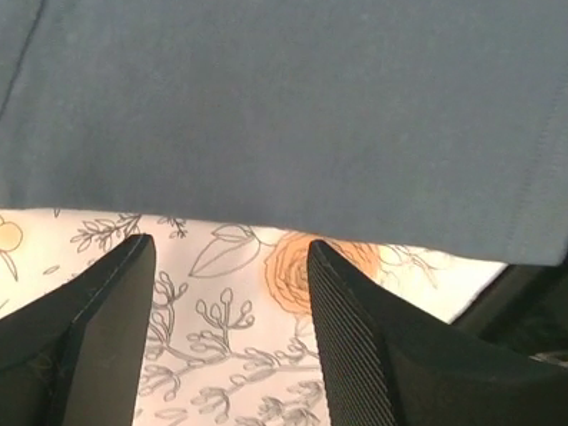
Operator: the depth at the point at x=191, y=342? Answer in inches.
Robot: 8 inches from the camera.
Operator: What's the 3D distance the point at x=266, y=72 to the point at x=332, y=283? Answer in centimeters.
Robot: I get 8 centimeters.
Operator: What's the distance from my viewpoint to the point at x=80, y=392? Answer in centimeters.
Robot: 8 centimeters or so.
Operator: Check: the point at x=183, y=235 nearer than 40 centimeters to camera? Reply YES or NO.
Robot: YES
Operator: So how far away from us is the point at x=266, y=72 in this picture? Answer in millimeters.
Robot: 162 millimeters, roughly.
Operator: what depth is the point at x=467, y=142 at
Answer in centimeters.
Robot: 18 centimeters.
